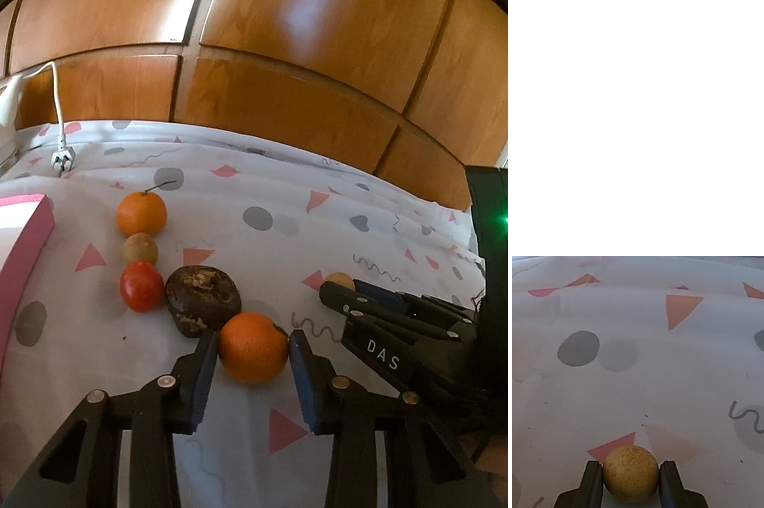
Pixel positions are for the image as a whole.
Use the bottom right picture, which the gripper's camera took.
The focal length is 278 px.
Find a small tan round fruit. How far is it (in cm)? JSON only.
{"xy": [631, 475], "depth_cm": 10.7}
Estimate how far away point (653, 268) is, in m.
0.24
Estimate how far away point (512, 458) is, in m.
0.14
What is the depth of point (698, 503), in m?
0.09
